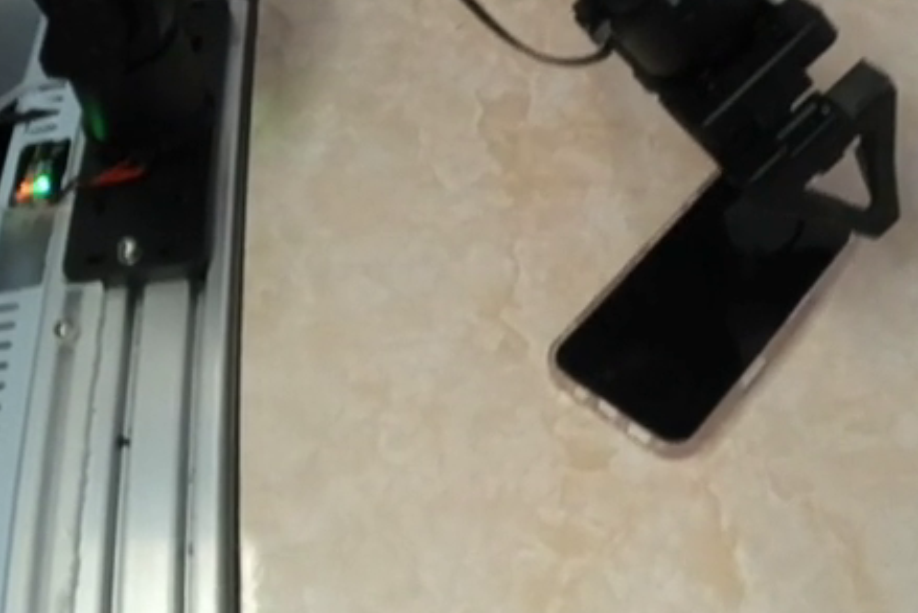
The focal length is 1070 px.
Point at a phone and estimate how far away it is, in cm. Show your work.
Location: (680, 333)
Endpoints: (644, 252), (765, 365)
Size in pixels = √((765 - 644)² + (365 - 252)²) = 166 px
Actual size ≈ 7.6 cm
Depth = focal length × actual size / size in pixels = 1070 × 7.6 / 166 = 49.0 cm
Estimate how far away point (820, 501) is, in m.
0.41
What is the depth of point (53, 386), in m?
0.44
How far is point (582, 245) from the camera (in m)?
0.49
